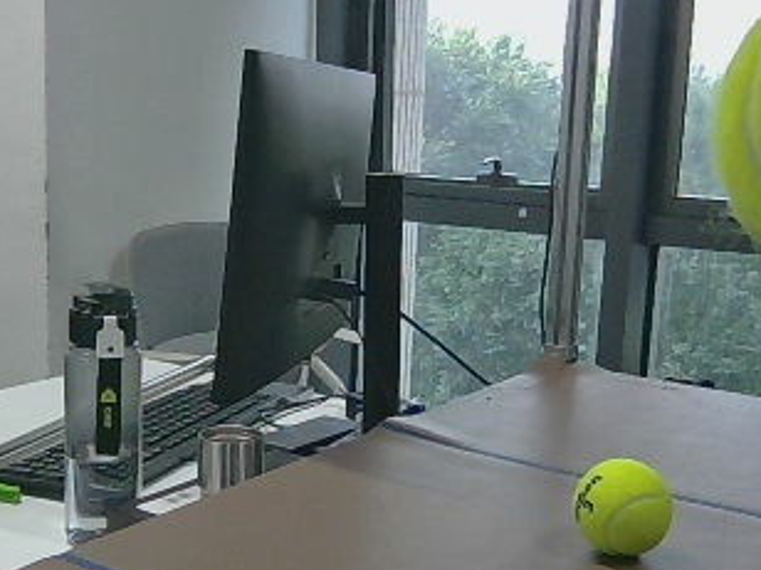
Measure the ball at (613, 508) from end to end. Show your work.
Real size ≈ 6.6 cm
Edge pixels: (574, 508), (673, 508)
Size in the image = 673 - 574 = 99 px
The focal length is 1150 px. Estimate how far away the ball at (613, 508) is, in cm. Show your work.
Distance from the camera = focal length · real size / size in the image = 1150 · 6.6 / 99 = 76.7 cm
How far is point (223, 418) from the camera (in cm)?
141.7
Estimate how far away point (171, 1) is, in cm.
258.1
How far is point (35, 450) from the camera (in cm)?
129.0
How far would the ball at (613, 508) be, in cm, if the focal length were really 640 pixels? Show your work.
Distance from the camera = focal length · real size / size in the image = 640 · 6.6 / 99 = 42.7 cm
